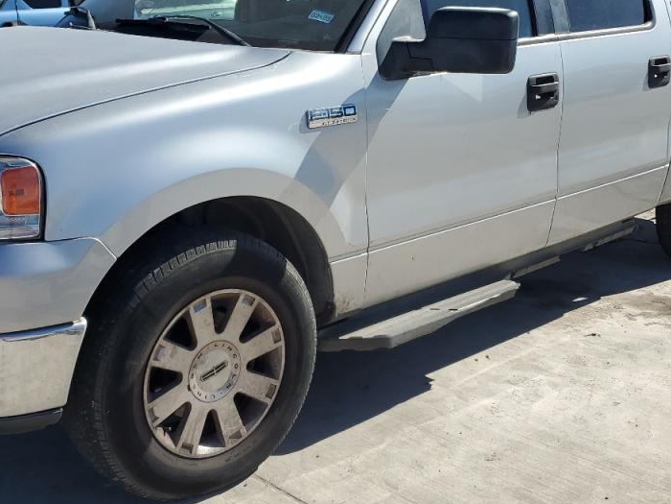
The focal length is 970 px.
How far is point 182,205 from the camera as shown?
9.15 feet

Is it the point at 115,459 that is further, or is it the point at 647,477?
the point at 647,477

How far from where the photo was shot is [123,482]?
9.62 ft

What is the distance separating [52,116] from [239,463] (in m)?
1.26

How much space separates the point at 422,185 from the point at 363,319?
0.53 metres

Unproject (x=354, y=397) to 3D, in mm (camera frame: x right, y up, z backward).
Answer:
(73, -585, -3959)

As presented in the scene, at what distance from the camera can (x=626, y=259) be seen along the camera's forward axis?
236 inches

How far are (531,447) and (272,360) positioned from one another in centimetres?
104

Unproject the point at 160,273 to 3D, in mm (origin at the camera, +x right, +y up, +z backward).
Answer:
(-500, -60, -2755)

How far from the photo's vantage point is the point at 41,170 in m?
2.52

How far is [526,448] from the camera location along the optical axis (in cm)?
356

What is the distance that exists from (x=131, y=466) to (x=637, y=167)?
2880 mm

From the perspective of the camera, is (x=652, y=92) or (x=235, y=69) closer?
(x=235, y=69)

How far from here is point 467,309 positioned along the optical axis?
147 inches

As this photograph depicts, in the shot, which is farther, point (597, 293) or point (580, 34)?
point (597, 293)

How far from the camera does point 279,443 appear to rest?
3.36 m

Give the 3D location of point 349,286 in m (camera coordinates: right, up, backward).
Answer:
(0.05, -0.12, -3.39)

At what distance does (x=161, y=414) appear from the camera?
2913 mm

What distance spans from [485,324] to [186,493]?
2163 mm

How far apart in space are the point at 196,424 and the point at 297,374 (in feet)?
1.29

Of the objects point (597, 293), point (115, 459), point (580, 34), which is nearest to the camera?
point (115, 459)

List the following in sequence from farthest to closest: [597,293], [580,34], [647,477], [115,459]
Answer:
[597,293]
[580,34]
[647,477]
[115,459]

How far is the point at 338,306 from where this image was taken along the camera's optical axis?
134 inches
